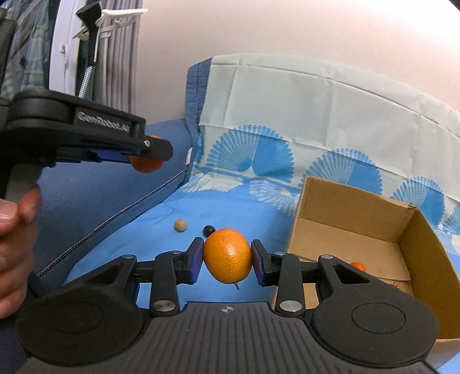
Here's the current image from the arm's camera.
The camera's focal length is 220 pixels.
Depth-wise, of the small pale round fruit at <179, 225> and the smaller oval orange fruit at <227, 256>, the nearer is the smaller oval orange fruit.
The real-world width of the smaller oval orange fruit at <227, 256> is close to 0.033 m.
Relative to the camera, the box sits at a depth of 0.423 m.
